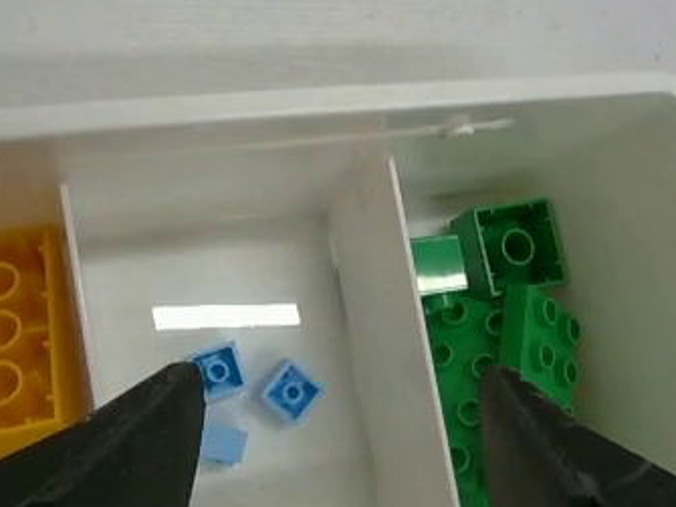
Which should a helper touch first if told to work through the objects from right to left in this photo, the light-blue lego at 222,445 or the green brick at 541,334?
The green brick.
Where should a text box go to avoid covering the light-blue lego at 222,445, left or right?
Right.
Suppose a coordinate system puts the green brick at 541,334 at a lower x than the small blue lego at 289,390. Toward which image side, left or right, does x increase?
Left.
